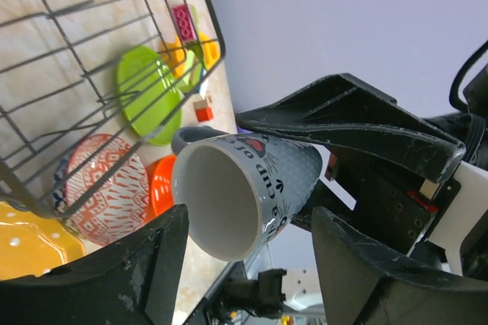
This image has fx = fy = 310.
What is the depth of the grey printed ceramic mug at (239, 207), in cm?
16.7
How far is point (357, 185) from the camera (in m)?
0.236
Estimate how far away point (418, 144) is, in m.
0.161
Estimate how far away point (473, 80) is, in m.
0.218
